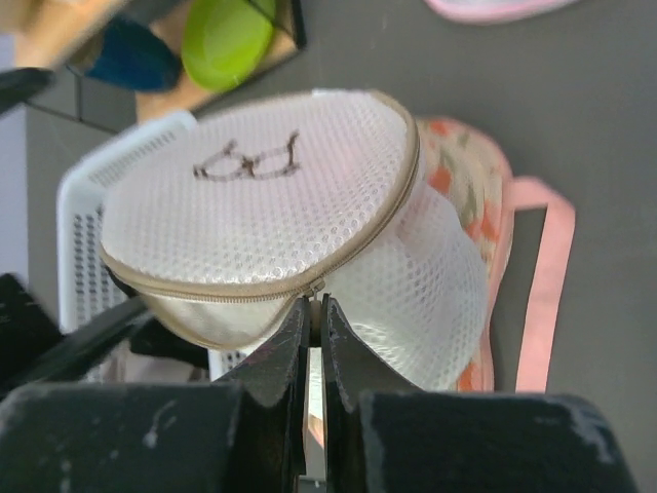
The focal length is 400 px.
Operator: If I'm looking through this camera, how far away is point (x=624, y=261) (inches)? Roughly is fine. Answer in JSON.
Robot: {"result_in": 11}
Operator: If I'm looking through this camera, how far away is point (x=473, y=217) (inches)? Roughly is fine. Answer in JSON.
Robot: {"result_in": 12}
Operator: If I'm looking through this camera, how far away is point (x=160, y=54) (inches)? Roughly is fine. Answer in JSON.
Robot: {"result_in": 20}
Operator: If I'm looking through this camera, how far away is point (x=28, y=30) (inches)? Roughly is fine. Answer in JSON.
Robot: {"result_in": 17}
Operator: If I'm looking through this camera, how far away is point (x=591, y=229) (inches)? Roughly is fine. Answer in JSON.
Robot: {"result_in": 11}
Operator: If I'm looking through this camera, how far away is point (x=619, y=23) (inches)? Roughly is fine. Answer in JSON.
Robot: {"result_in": 11}
